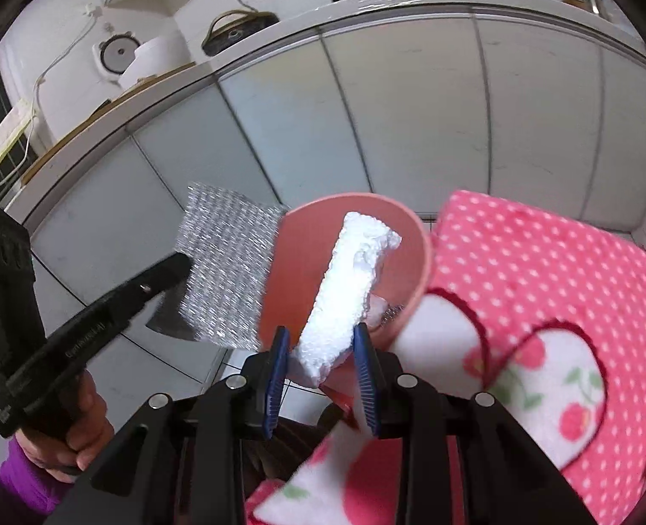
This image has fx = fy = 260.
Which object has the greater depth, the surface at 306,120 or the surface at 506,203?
surface at 306,120
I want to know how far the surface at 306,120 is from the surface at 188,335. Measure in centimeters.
74.4
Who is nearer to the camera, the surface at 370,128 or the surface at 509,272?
surface at 509,272
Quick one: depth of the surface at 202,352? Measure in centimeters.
68.9
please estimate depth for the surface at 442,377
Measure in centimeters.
15.9
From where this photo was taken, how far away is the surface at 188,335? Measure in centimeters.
14.9
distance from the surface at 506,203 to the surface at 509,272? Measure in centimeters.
8.3
